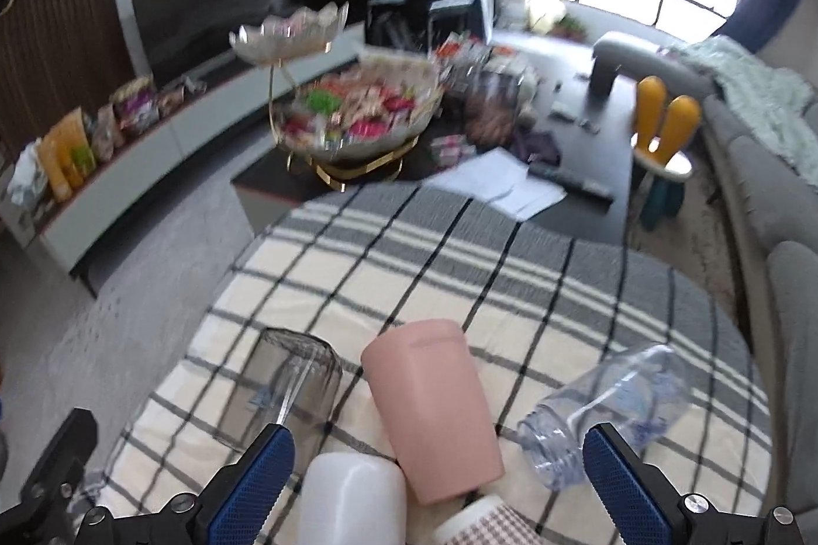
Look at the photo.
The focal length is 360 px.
1. To crop the white cup near (352, 510) out of the photo while keeping the pink cup near (432, 411), which edge should you trim from: bottom or top?
Bottom
2. Does a band rising from the image's bottom edge touch the white cup near (352, 510) before it touches the pink cup near (432, 411)?
Yes
